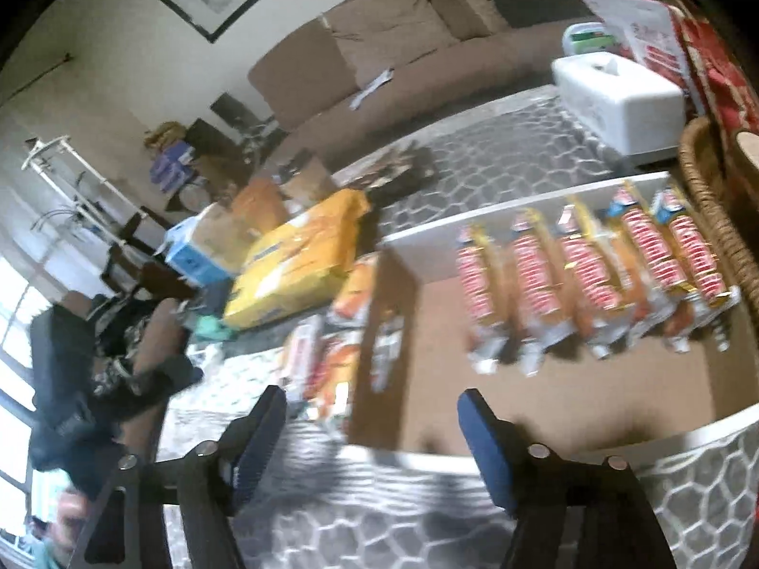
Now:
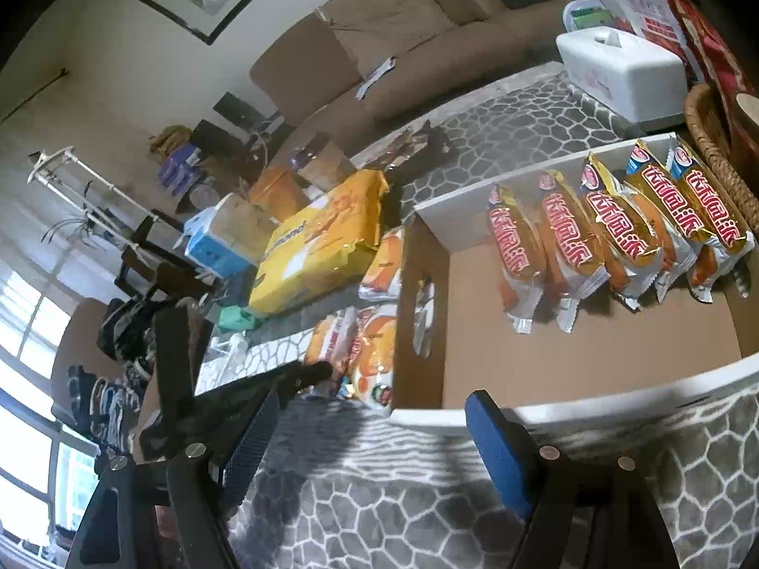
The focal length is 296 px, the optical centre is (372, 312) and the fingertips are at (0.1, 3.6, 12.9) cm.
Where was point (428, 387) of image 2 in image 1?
[386, 419]
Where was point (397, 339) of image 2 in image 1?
[359, 371]
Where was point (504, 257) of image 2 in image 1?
[467, 300]
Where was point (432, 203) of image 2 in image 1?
[406, 235]
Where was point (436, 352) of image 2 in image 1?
[397, 386]
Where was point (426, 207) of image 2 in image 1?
[399, 238]
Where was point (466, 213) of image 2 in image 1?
[438, 246]
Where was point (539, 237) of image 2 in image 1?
[506, 280]
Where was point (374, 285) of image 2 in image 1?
[343, 311]
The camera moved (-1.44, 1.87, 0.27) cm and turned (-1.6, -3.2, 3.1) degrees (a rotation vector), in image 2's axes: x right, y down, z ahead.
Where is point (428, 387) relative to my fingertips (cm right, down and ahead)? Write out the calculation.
Same point in image 1: (386, 419)
Lens distortion: too large to triangulate
Estimated depth ~ 20.3 cm
Right of the camera ~ 4.0 cm
Down from the camera ~ 5.3 cm
Offset = (right, down, depth) - fingertips = (4.0, 5.3, 20.3) - (0.1, 3.6, 12.9) = (3.9, 1.7, 7.4) cm
Would the fingertips close on that exact spot? no
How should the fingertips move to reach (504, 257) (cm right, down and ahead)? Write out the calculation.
Same point in image 1: (467, 300)
Lens distortion: too large to triangulate
Estimated depth ~ 17.0 cm
Right of the camera ~ 8.2 cm
Down from the camera ~ -3.5 cm
Offset = (right, down, depth) - fingertips = (8.2, -3.5, 17.0) - (0.1, 3.6, 12.9) = (8.1, -7.1, 4.1) cm
Would the fingertips close on that exact spot? no
